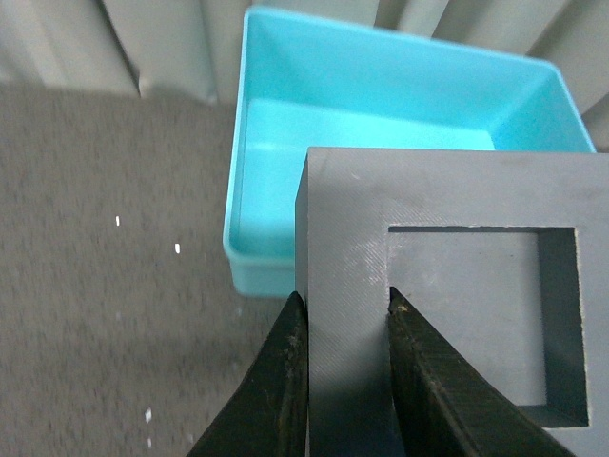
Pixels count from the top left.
Find the depth of point column 225, row 358.
(1) 292 millimeters
(2) 177 millimeters
1
If I'm looking through this camera, how far away is point column 605, row 322?
(1) 54 millimeters
(2) 30 millimeters
(3) 16 millimeters
(4) 99 millimeters
4
is the camera less than 1000 millimeters away from point column 393, row 105
(1) Yes
(2) No
1
